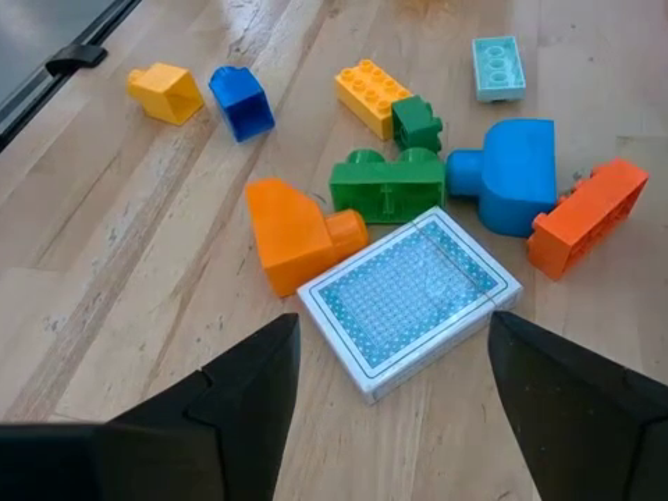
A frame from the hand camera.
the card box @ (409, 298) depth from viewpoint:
0.219 meters
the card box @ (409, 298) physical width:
0.091 meters
